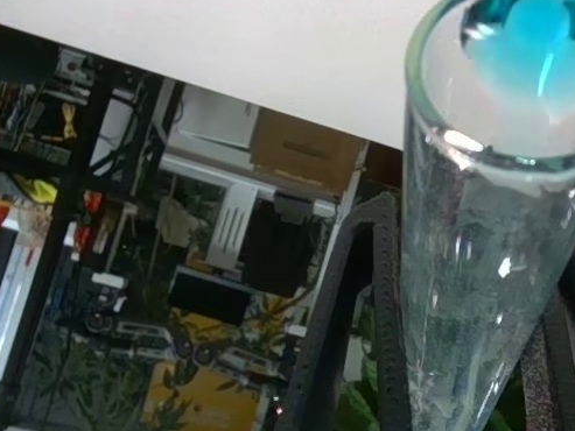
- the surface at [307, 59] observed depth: 36.0 centimetres.
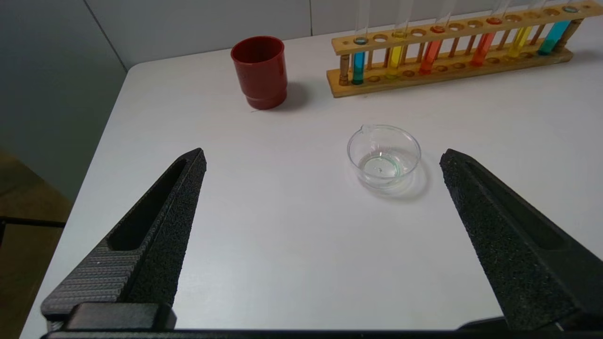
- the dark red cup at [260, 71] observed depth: 44.3 centimetres.
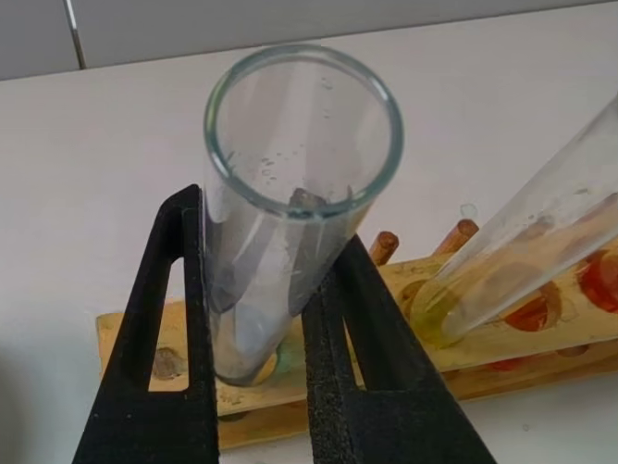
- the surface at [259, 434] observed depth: 23.9 centimetres.
